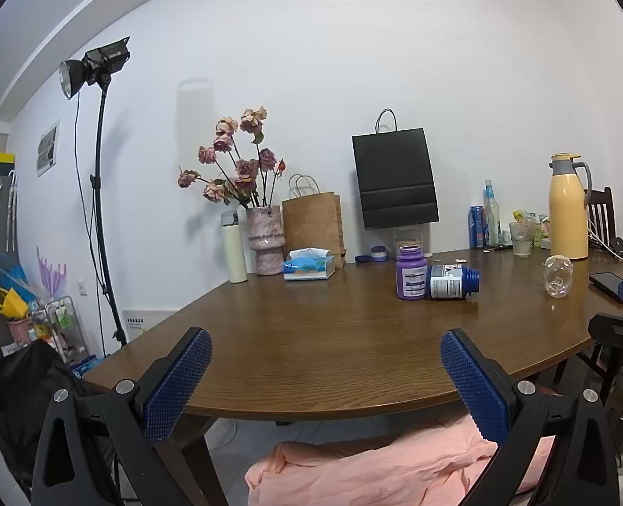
Q1. Distance of the point at (185,356) from the lens?
(1) 7 inches
(2) 1 inch
(3) 3 inches
(4) 2 inches
A1. (3) 3 inches

Q2. Is the separation between the point at (198,351) and the camera under 2 inches?
(1) Yes
(2) No
A2. (2) No

Q3. Pick the farther one: the point at (477,456) or the point at (251,475).
(1) the point at (251,475)
(2) the point at (477,456)
A3. (1) the point at (251,475)

Q4. the depth at the point at (205,402)?
(1) 3 inches
(2) 10 inches
(3) 5 inches
(4) 19 inches
A4. (2) 10 inches

Q5. Could you check if the point at (219,272) is closer to the camera than 80 inches?
(1) Yes
(2) No
A5. (1) Yes

Q6. Find the depth of the point at (344,166).
(1) 66 inches
(2) 22 inches
(3) 38 inches
A6. (3) 38 inches

